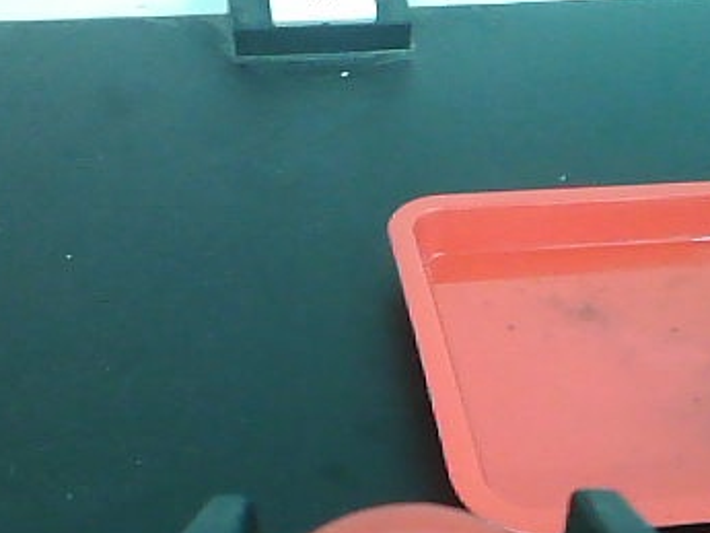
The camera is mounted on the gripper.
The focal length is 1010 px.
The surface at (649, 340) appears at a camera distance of 55.7 cm.
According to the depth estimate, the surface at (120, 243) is 63.4 cm from the camera.
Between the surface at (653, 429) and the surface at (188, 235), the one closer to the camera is the surface at (653, 429).
